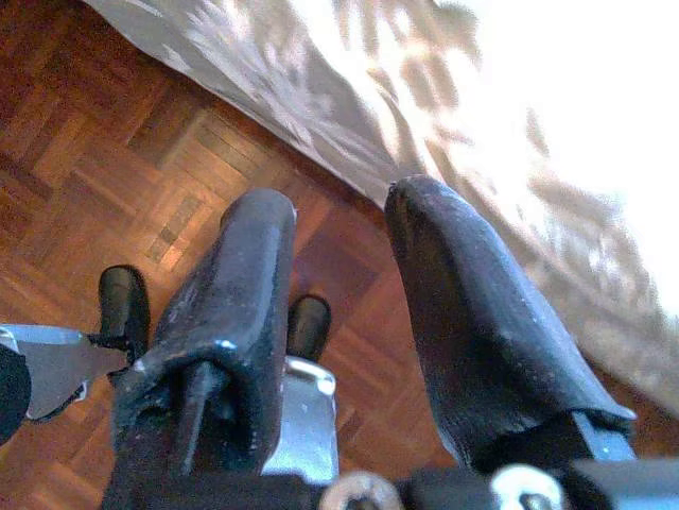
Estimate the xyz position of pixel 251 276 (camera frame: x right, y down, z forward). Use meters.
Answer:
(-0.013, 0.004, 0.064)

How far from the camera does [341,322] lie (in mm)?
700

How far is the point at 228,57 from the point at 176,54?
4.66 inches

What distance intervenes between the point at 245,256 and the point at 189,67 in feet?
1.413

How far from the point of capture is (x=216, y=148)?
2.189ft

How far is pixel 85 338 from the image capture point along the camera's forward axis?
48.0 centimetres

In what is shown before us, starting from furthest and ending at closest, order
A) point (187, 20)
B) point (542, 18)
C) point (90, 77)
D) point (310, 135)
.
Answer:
1. point (90, 77)
2. point (310, 135)
3. point (187, 20)
4. point (542, 18)

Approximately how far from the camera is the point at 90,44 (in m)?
0.652

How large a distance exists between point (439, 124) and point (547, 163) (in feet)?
0.233

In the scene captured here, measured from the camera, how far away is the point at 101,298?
66.4cm

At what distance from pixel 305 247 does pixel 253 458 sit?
623 millimetres

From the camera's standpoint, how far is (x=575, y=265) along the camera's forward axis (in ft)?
1.007

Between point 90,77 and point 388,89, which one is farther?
point 90,77

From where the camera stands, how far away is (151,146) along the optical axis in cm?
66.9

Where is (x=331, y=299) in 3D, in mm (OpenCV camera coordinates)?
(-7, 76, 696)

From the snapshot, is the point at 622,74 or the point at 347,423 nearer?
the point at 622,74

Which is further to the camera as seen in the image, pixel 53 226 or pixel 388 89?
pixel 53 226

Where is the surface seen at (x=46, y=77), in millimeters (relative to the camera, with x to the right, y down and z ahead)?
(-451, -274, 662)

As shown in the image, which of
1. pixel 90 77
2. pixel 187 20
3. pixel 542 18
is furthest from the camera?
pixel 90 77

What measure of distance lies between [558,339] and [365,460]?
75.1cm

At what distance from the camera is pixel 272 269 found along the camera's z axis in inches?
2.61

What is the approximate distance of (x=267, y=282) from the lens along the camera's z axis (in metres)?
0.064

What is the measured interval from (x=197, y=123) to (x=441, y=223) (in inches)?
26.15
